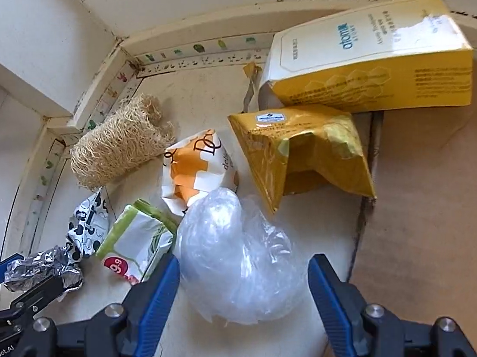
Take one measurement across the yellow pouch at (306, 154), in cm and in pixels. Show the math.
Actual size ≈ 5.6 cm
Opposite edges: (247, 162), (362, 148)
Size in pixels = √((362 - 247)² + (162 - 148)²) = 116 px
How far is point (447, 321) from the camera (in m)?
0.061
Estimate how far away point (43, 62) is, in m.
0.176
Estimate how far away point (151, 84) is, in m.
0.248
